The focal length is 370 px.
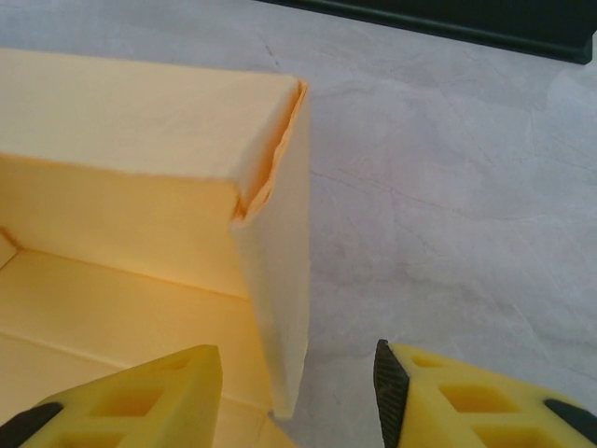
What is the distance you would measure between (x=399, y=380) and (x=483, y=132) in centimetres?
17.4

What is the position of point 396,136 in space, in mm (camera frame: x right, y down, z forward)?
(56, -49, 201)

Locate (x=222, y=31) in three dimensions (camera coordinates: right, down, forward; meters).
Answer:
(-0.046, -0.125, 0.235)

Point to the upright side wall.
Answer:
[280, 299]

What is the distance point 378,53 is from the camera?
224mm

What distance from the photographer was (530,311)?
0.16m

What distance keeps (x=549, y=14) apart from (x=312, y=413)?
0.792ft

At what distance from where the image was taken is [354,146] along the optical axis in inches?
7.85

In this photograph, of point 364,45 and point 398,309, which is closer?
point 398,309

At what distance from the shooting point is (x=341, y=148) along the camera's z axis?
199 mm

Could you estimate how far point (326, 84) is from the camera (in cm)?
21.6

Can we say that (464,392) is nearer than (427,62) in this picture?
Yes

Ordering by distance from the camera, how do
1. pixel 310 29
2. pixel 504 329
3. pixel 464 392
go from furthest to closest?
pixel 310 29, pixel 504 329, pixel 464 392

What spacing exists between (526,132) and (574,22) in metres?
0.07

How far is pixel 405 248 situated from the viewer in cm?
17.7

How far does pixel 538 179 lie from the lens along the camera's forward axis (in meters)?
0.19

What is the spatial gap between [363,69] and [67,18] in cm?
20.0

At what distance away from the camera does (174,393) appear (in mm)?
66
